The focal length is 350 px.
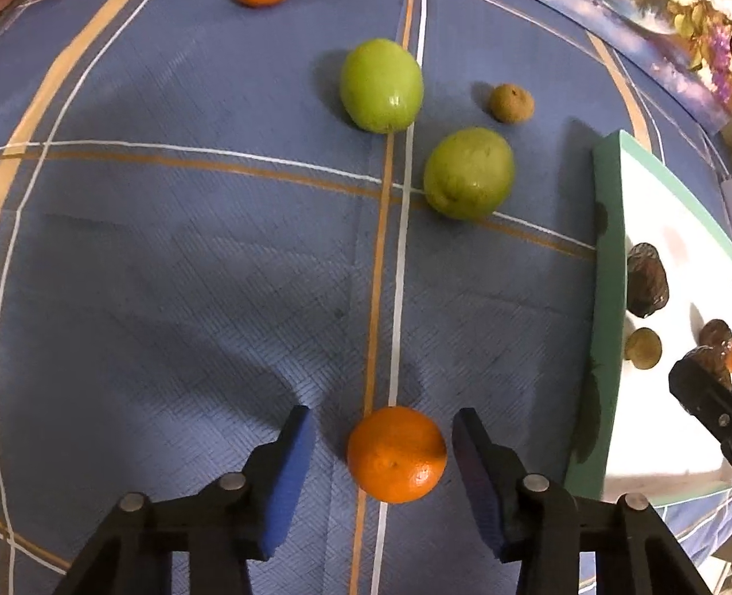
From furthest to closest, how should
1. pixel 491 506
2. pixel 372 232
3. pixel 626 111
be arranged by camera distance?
pixel 626 111, pixel 372 232, pixel 491 506

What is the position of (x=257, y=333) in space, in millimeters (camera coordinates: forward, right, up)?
(131, -42, -13)

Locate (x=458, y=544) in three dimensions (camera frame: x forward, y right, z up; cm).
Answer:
(12.9, 4.2, -11.4)

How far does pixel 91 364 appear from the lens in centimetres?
11.2

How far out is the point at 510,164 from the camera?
0.444 ft

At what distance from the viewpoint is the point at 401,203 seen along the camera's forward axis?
6.05 inches

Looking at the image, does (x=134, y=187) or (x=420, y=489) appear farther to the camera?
(x=134, y=187)

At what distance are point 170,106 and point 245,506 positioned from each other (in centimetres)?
17.6

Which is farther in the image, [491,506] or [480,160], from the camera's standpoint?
[480,160]

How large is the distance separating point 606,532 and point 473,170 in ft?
0.423

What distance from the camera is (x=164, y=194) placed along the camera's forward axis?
0.132 meters

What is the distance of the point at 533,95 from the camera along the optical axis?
18.9 centimetres

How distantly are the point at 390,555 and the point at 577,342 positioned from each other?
0.142 m

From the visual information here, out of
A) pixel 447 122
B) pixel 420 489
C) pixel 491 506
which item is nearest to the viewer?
pixel 491 506

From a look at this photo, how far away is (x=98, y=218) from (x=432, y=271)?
154mm

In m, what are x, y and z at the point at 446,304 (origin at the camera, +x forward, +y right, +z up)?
(0.149, 0.035, -0.003)

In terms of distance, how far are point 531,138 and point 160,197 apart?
20.1 cm

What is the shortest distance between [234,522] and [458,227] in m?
0.145

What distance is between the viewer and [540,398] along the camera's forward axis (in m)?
0.152

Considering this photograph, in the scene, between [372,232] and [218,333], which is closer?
[218,333]

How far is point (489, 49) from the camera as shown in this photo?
0.190m

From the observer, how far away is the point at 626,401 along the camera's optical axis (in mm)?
162

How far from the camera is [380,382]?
0.451ft
